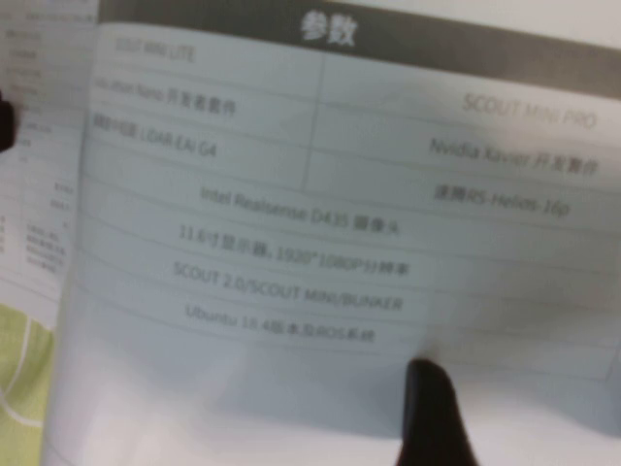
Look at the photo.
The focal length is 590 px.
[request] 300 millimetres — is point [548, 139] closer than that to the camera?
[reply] yep
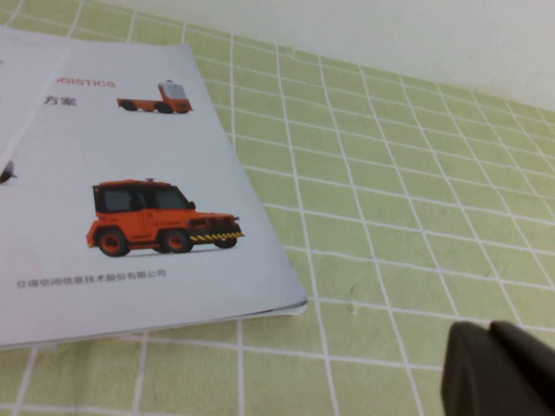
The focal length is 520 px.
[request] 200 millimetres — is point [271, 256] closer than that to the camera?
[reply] nope
